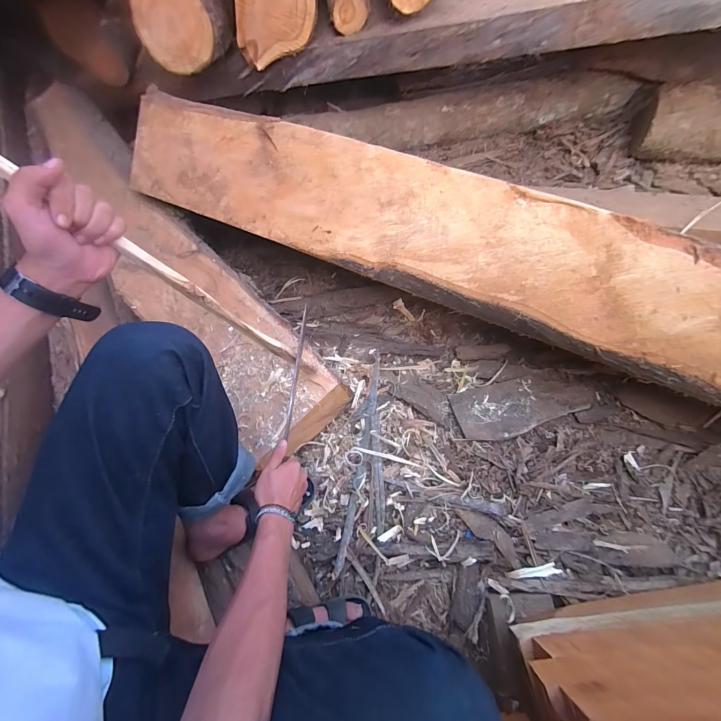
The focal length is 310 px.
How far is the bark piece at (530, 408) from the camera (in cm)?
82.0
